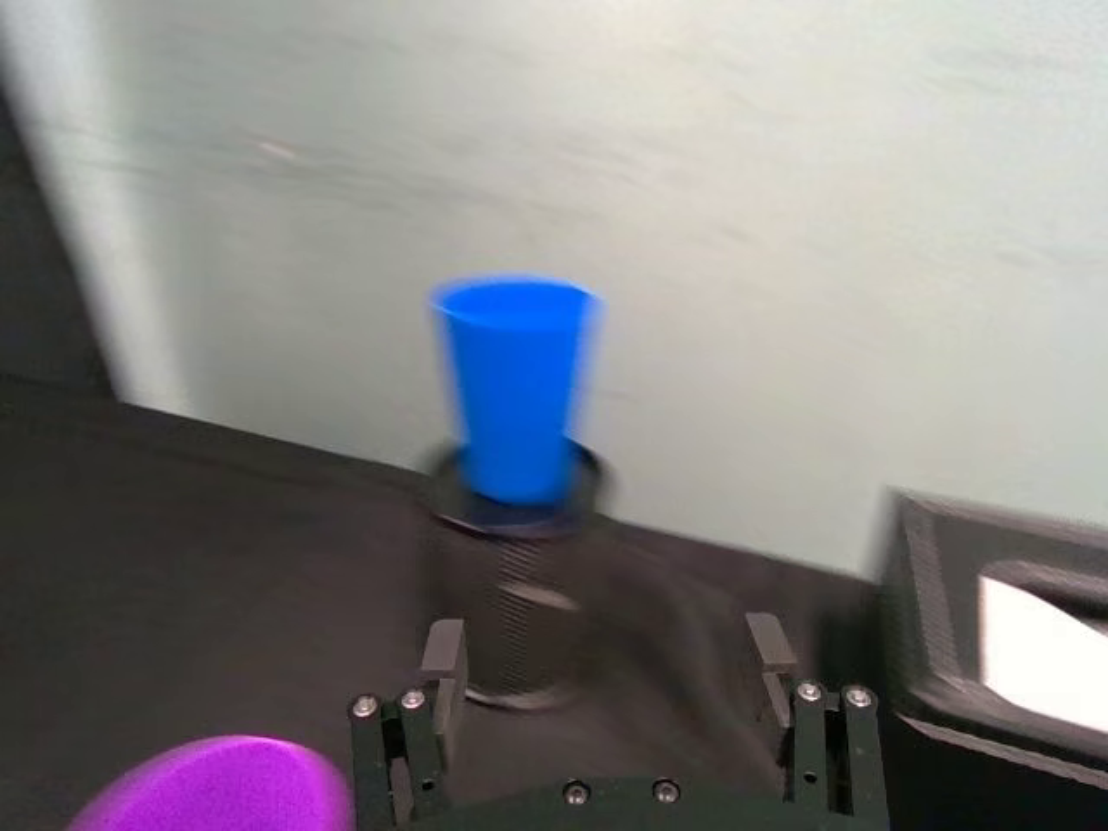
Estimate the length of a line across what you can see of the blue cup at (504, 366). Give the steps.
True span ≈ 9.6 cm
Edge pixels: (485, 496), (519, 275)
Span in the image = √((519 − 485)² + (496 − 275)²) = 224 px
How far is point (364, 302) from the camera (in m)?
0.806
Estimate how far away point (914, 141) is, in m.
0.553
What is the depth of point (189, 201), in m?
0.836
